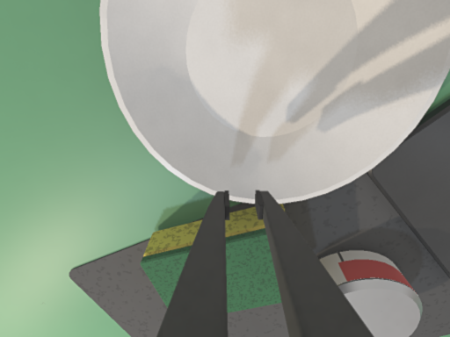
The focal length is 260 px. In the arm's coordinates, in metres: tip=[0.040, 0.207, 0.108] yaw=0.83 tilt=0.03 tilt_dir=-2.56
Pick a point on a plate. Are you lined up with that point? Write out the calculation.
Plate: pixel (274, 86)
Where the gripper would land: (240, 183)
Gap right in the image ≈ 0.019 m
Gap up in the image ≈ 0.053 m
Image right, in the arm's axes = (cos(yaw), sin(yaw)) = (cos(0.83), sin(0.83)) = (0.675, 0.738)
Image up, in the arm's axes = (-sin(yaw), cos(yaw)) = (-0.738, 0.675)
Move = gap right × image right + gap up × image up = 0.019 × (0.675, 0.738) + 0.053 × (-0.738, 0.675) = (-0.026, 0.050) m
New position = tip + move = (0.040, 0.207) + (-0.026, 0.050) = (0.014, 0.257) m
Length of the move = √((-0.026)² + 0.050²) = 0.056 m
Lined up (within 0.02 m)? 0.056 ≥ 0.02, so no
